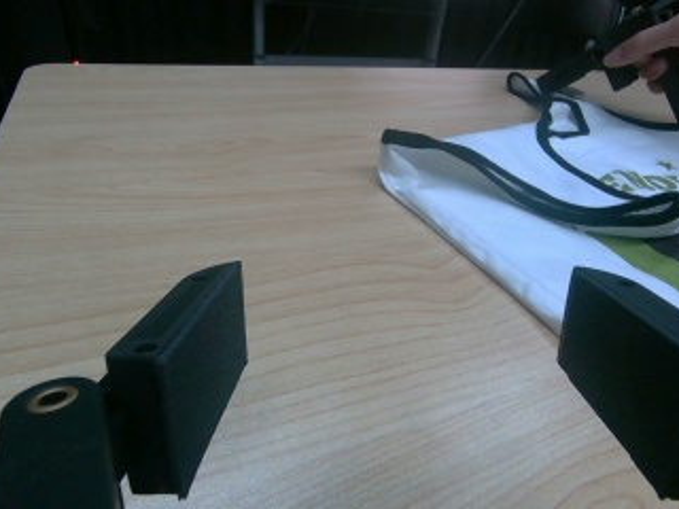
Input: quick q: the surface at (293, 47) farther from cam than the surface at (446, 420)? True or false?
Output: true
Input: which one is more distant the surface at (298, 435) or the surface at (168, 158)
Output: the surface at (168, 158)
Input: please estimate depth for the surface at (416, 414)
Round it.
Output: 15 centimetres
Input: Distance of the surface at (185, 232) from the lens? Round it.
Output: 23 centimetres
Input: Find the depth of the surface at (650, 429). Round it.
Output: 7 centimetres
Input: What's the as-the-crow-flies distance from the surface at (293, 47) to the surface at (446, 420)? Round it.
Output: 199 centimetres
Input: Roughly how far is the surface at (168, 158) from the surface at (298, 435) in the actual scene? Round it.
Output: 21 centimetres
